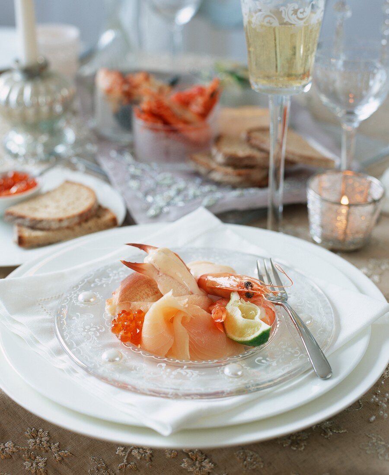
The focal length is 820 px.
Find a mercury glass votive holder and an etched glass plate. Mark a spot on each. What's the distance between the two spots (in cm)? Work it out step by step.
Mercury glass votive holder: pixel (342, 208), depth ≈ 75.7 cm
Etched glass plate: pixel (177, 373), depth ≈ 55.0 cm
Offset across the image ≈ 18.9 cm
Depth offset = 75.7 - 55.0 = 20.7 cm
Total distance = √(offset across the image² + depth offset²) = √(18.9² + 20.7²) = 28.0 cm
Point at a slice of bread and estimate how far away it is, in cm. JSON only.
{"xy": [65, 232], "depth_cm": 80.8}
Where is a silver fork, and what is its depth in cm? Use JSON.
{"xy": [295, 318], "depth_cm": 58.9}
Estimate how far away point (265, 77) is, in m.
0.701
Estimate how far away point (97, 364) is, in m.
0.556
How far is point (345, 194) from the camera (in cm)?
81.8
